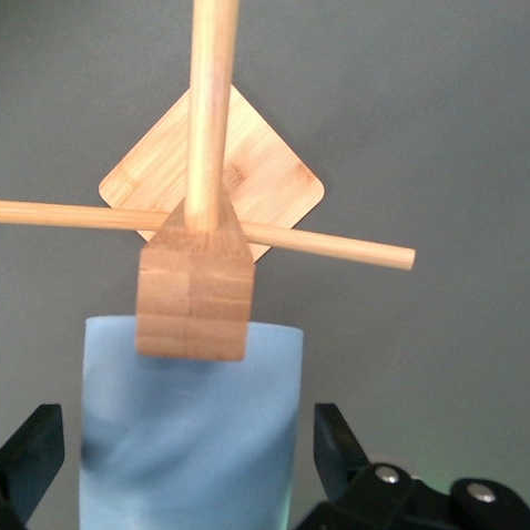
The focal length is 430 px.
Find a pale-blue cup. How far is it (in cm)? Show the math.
Pixel: (189, 438)
Edge pixels: (83, 423), (295, 429)
Size in the image = sqrt((295 - 83)^2 + (429 - 423)^2) = 212 px
True size: about 6.7 cm
Distance from the camera = focal length * true size / size in the image = 430 * 6.7 / 212 = 13.6 cm
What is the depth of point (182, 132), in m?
0.405
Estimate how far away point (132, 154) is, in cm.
40.9
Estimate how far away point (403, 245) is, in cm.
43.7
